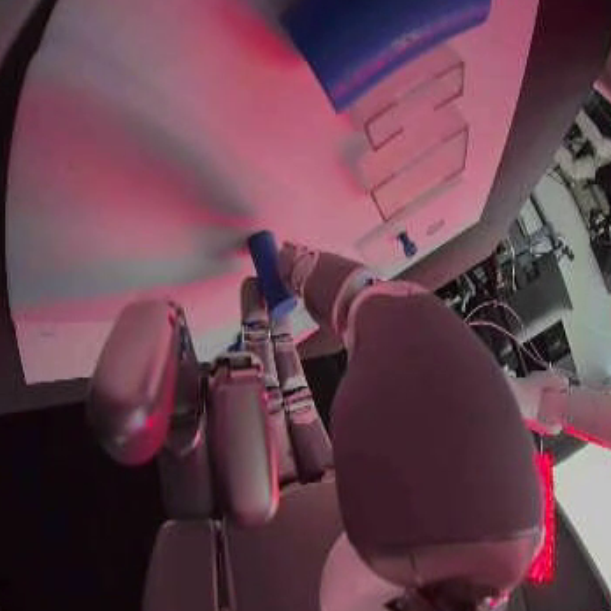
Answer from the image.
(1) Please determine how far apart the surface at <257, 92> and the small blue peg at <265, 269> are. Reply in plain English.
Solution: Straight-line distance, the surface at <257, 92> to the small blue peg at <265, 269>: 7.1 centimetres.
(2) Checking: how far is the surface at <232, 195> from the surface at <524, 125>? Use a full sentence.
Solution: The 3D distance between the surface at <232, 195> and the surface at <524, 125> comes to 23.9 centimetres.
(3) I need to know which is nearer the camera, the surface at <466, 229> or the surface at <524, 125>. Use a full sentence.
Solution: In this photo, of the surface at <466, 229> and the surface at <524, 125>, the one closer to the camera is the surface at <524, 125>.
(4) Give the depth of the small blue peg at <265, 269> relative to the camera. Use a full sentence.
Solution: The depth of the small blue peg at <265, 269> is 12.9 centimetres.
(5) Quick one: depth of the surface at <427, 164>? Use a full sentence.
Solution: The camera is separated from the surface at <427, 164> by 12.4 centimetres.
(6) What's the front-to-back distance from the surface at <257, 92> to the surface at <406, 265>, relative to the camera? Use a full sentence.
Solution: Along the depth axis, the surface at <406, 265> lies beyond the surface at <257, 92> by 24.1 centimetres.
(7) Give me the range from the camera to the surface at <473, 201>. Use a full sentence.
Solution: The surface at <473, 201> sits 22.4 centimetres from the camera.
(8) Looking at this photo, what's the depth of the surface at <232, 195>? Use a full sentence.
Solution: By my estimate, the surface at <232, 195> is 11.6 centimetres from the camera.
